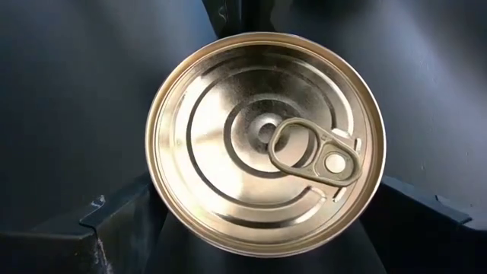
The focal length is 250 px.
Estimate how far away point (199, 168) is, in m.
0.085
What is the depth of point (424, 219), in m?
0.067
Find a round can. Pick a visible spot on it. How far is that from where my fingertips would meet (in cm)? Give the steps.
Where the fingertips would meet: pixel (266, 178), depth ≈ 10.9 cm
Round can: pixel (262, 81), depth ≈ 9.0 cm
Forward = object depth - fingertip depth = 9.0 - 10.9 = -1.9 cm
Right of the fingertips ≈ -0.3 cm
Down from the fingertips ≈ -3.9 cm
Total distance = sqrt(forward^2 + right^2 + down^2) = sqrt((-1.9)^2 + (-0.3)^2 + (-3.9)^2) = 4.3 cm
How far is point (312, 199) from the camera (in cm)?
8.1
